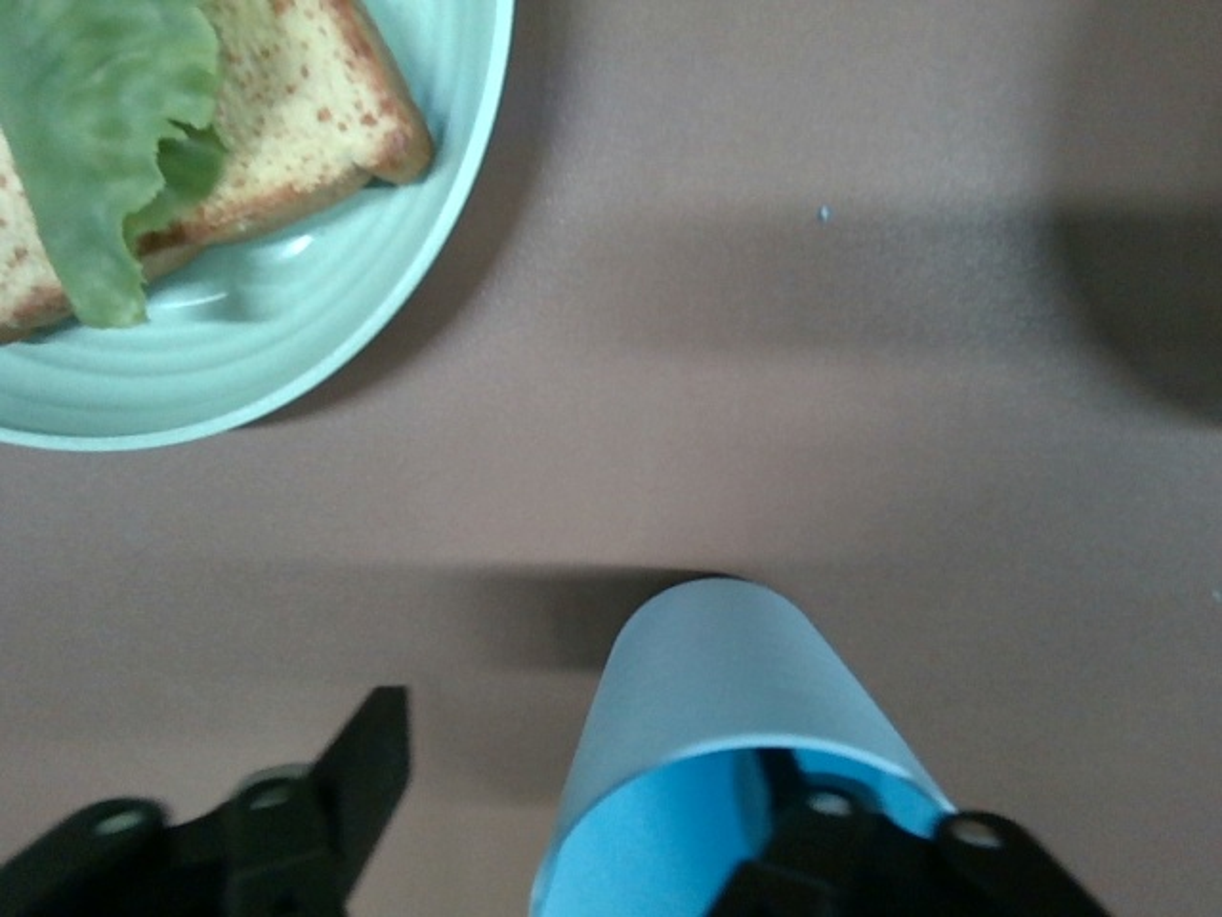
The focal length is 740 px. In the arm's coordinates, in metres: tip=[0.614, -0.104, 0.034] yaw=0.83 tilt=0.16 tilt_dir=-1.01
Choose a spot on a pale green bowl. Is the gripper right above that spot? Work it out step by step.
Pale green bowl: at (260, 316)
Going straight down, the gripper lands at: (585, 659)
Gap right in the picture ≈ -0.074 m
Gap up in the picture ≈ 0.094 m
Picture right, in the arm's axes = (cos(yaw), sin(yaw)) = (cos(0.83), sin(0.83)) = (0.675, 0.738)
Picture up, in the arm's axes = (-sin(yaw), cos(yaw)) = (-0.738, 0.675)
Move = gap right × picture right + gap up × picture up = -0.074 × (0.675, 0.738) + 0.094 × (-0.738, 0.675) = (-0.119, 0.009) m
Goal = tip + move = (0.614, -0.104) + (-0.119, 0.009) = (0.495, -0.095) m
Length of the move = √((-0.119)² + 0.009²) = 0.119 m
Lined up (within 0.02 m)? 0.119 ≥ 0.02, so no
